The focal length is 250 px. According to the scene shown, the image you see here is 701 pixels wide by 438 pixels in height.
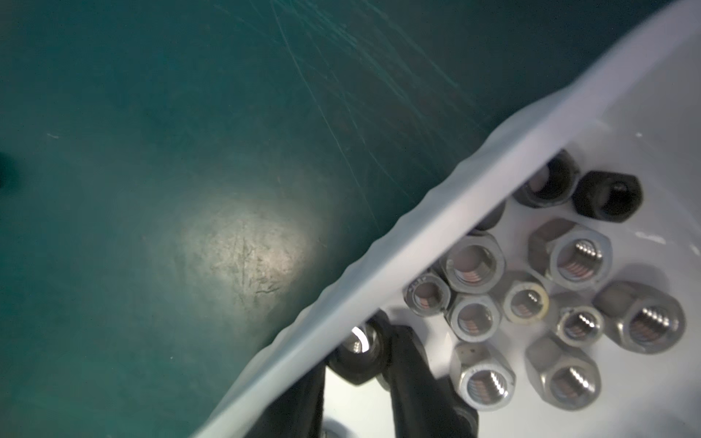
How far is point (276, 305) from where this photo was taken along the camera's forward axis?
0.416ft

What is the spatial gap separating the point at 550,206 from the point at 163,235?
0.591ft

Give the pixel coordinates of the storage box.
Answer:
[417, 227]

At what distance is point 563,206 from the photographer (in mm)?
105

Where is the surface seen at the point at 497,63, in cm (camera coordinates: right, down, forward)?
(6.1, -5.7, 10.0)

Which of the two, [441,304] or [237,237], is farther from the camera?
[237,237]

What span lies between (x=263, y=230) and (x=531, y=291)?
0.12m

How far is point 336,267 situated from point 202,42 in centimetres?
11.4

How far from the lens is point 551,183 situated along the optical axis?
10.0cm

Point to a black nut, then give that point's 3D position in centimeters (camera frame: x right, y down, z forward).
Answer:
(356,354), at (0.3, 4.7, 8.8)

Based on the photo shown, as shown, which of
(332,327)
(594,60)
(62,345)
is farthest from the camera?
(62,345)

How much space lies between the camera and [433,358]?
4.68 inches

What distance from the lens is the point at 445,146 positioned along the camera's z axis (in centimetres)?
10.7

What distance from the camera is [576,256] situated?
98mm

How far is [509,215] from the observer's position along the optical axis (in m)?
0.11

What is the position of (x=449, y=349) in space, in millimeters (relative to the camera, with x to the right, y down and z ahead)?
(48, 61, 118)

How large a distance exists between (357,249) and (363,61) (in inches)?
3.06

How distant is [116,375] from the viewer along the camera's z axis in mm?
143

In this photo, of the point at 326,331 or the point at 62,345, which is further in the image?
the point at 62,345
